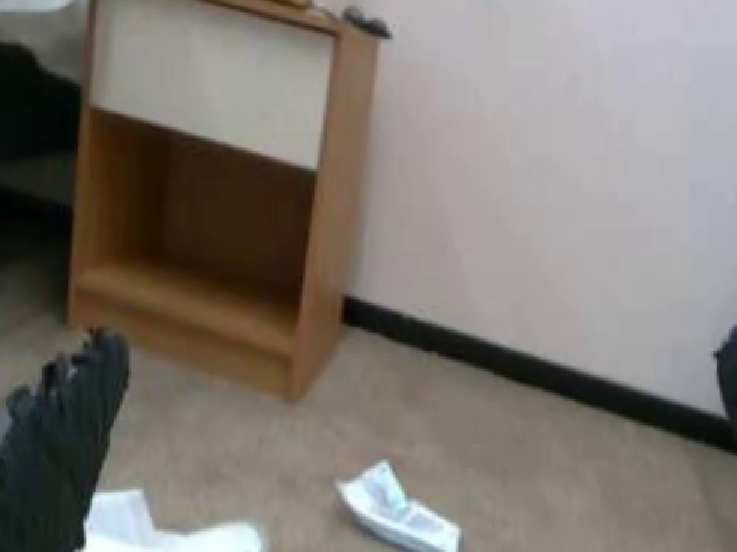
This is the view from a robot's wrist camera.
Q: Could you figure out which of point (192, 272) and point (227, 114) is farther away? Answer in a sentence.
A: My answer is point (192, 272).
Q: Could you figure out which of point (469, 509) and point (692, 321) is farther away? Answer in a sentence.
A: My answer is point (692, 321).
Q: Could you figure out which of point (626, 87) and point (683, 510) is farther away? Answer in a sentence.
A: My answer is point (626, 87).
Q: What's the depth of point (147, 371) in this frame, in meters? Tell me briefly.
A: 1.108 meters or so.
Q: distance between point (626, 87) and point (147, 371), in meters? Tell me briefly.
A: ~0.929 meters
